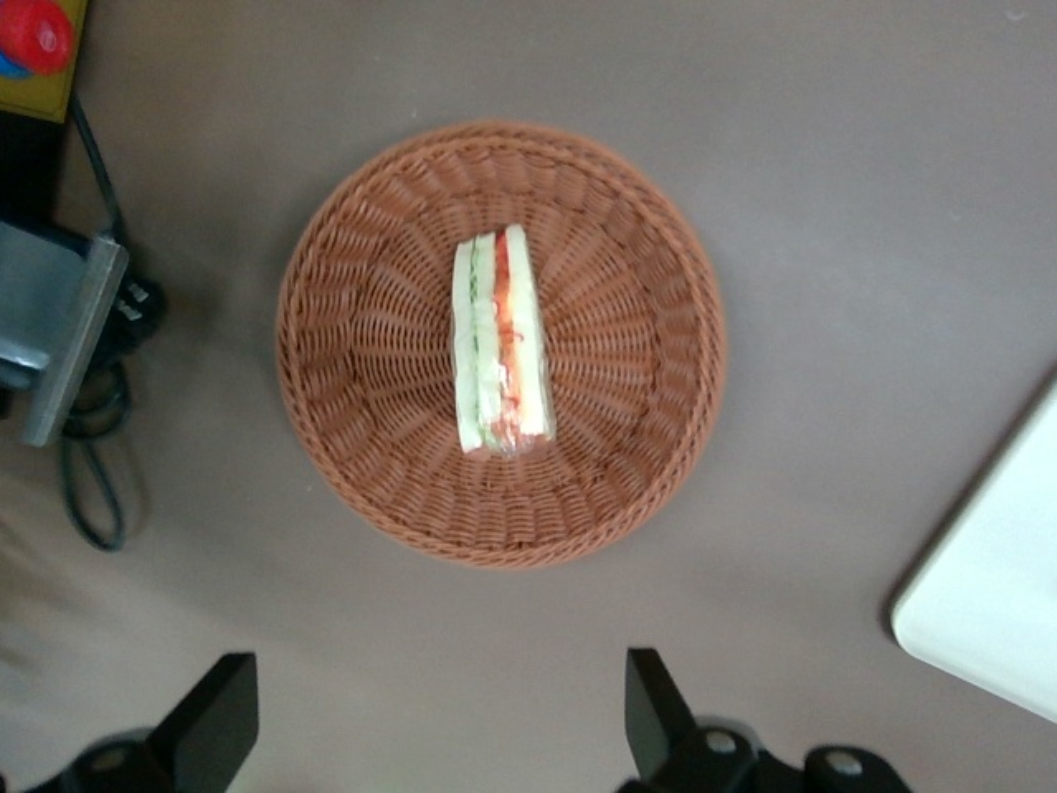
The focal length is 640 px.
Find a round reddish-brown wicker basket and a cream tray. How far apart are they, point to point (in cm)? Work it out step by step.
Round reddish-brown wicker basket: pixel (653, 430), depth ≈ 45.3 cm
Cream tray: pixel (991, 613), depth ≈ 49.8 cm
Difference in the image plane ≈ 31.0 cm
Depth difference = 49.8 - 45.3 = 4.5 cm
Total distance = sqrt(difference in the image plane^2 + depth difference^2) = sqrt(31.0^2 + 4.5^2) = 31.3 cm
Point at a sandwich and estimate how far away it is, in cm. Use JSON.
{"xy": [499, 346], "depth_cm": 37.9}
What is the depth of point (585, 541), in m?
0.444
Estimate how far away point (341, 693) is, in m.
0.558
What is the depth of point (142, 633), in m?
0.555
